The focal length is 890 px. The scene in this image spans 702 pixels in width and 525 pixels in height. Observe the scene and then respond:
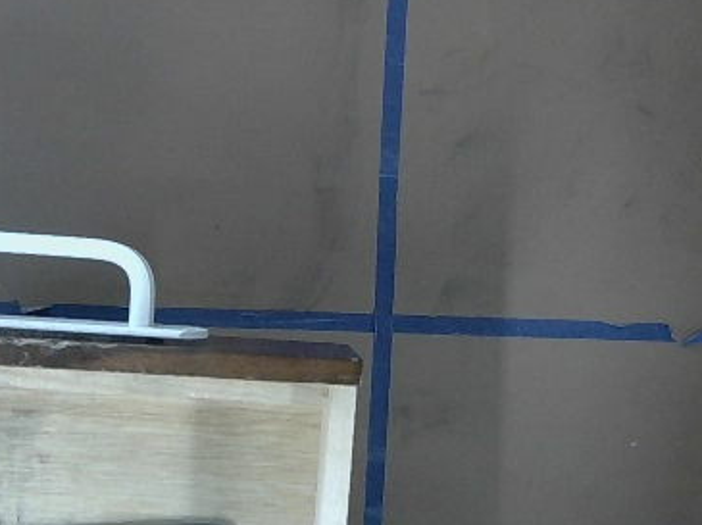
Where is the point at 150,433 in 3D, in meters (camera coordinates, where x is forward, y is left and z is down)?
(0.356, 0.081, 0.069)

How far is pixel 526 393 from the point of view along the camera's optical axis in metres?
0.48

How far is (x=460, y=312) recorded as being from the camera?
472mm

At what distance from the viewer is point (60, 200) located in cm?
45.6

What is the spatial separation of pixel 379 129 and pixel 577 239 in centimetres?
11.9

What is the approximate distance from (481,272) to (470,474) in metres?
0.11

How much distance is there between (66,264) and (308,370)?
0.22m

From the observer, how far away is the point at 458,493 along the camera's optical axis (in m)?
0.48

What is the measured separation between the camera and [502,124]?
464 mm

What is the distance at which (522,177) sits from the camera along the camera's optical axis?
0.47m

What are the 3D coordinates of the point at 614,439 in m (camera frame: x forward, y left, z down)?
(0.484, -0.143, 0.096)

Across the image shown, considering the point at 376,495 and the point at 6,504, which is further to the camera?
the point at 376,495

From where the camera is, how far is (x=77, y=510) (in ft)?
1.16

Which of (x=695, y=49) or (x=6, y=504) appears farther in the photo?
(x=695, y=49)

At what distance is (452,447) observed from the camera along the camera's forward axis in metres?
0.48

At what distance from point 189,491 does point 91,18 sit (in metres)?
0.24

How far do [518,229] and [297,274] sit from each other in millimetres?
118

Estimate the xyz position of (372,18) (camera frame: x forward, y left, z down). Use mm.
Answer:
(455, -11, -124)

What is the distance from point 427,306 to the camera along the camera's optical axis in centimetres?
47.1

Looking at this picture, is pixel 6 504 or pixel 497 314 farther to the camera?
pixel 497 314

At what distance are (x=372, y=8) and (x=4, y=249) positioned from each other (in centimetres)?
22.9
